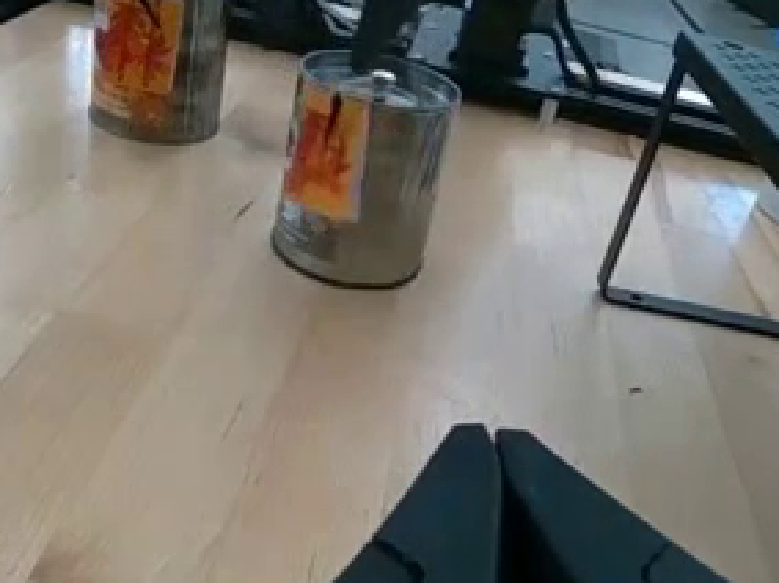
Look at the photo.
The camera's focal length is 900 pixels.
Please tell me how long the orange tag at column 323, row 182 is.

~5.3 centimeters

